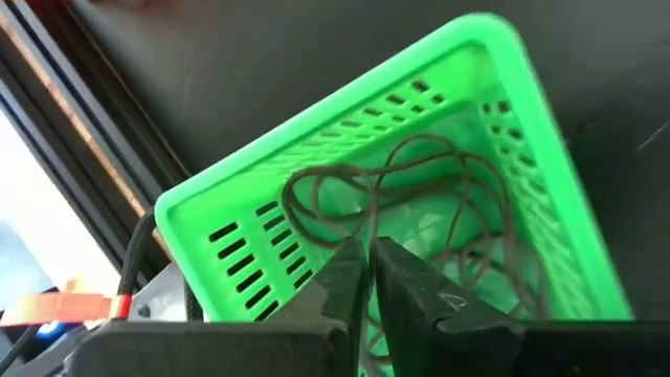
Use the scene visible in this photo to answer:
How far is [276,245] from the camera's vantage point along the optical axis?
0.491ft

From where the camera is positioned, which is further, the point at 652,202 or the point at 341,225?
the point at 341,225

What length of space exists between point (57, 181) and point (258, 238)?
14.6cm

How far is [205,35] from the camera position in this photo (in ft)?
0.512

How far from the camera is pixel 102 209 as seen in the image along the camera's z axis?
0.646 ft

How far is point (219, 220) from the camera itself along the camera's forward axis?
12.8 cm

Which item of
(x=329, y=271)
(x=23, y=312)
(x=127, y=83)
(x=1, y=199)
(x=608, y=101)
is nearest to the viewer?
(x=329, y=271)

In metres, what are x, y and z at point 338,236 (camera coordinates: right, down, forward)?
(0.000, 0.020, 0.156)

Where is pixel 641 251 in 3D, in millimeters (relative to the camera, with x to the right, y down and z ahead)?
(106, 21, 117)

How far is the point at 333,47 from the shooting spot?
0.137 m

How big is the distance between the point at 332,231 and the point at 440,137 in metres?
0.063

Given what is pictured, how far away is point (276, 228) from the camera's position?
152 mm

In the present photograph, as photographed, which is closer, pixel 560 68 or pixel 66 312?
pixel 560 68

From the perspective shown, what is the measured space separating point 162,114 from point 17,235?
0.204 m

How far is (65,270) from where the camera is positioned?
259 millimetres

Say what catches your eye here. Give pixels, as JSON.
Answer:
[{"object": "green basket", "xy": [345, 116]}, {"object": "thin dark band", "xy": [419, 178]}]

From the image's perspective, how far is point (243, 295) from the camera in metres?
0.129

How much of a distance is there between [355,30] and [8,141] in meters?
0.262
